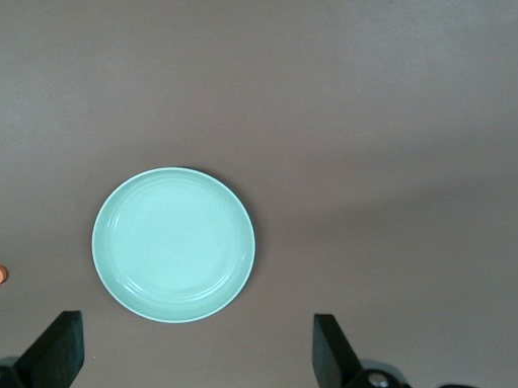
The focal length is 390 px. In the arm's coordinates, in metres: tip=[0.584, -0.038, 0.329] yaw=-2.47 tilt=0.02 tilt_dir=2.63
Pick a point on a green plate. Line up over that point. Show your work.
Green plate: pixel (174, 245)
Where the gripper would land: (213, 192)
Error right in the picture ≈ -0.050 m
Error up in the picture ≈ -0.068 m
Picture right, in the arm's axes = (cos(yaw), sin(yaw)) = (cos(-2.47), sin(-2.47)) = (-0.783, -0.622)
Picture up, in the arm's axes = (-sin(yaw), cos(yaw)) = (0.622, -0.783)
Move = error right × picture right + error up × picture up = -0.050 × (-0.783, -0.622) + (-0.068) × (0.622, -0.783) = (-0.003, 0.084) m
New position = tip + move = (0.584, -0.038) + (-0.003, 0.084) = (0.581, 0.046) m
Length of the move = √((-0.003)² + 0.084²) = 0.084 m
Lined up already (within 0.02 m)? 0.084 ≥ 0.02, so no
